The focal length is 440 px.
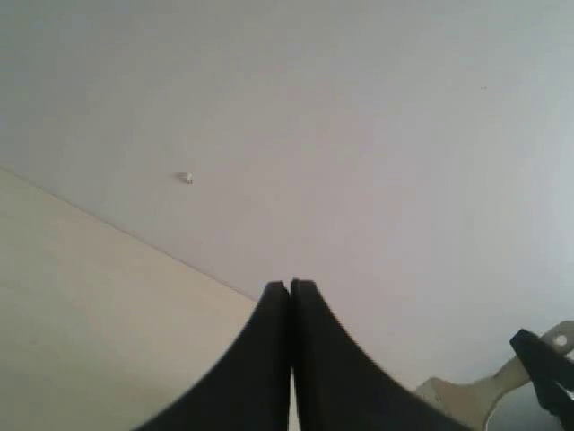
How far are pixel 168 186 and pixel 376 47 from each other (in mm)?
347

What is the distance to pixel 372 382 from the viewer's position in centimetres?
7.1

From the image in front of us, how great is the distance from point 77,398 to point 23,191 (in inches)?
11.27

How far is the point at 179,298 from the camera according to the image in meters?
0.58

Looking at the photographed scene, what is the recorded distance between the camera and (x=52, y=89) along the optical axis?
533 mm

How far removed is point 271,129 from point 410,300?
424mm

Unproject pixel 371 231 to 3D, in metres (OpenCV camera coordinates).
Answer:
(0.143, 0.059, 0.732)

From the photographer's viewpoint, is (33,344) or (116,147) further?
(116,147)

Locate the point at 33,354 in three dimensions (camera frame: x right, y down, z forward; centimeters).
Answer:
(-20.9, 13.1, 37.0)

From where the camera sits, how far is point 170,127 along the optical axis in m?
0.58

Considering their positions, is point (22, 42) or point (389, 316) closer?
point (22, 42)

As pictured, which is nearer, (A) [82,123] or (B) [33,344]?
(B) [33,344]

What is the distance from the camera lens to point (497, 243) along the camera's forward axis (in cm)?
81.5

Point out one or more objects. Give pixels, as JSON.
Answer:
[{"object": "brush", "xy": [462, 397]}]

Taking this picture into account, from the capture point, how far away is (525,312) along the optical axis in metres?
0.90

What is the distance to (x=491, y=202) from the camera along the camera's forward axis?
775 millimetres

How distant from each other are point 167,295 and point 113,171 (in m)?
0.18

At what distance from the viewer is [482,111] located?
701mm
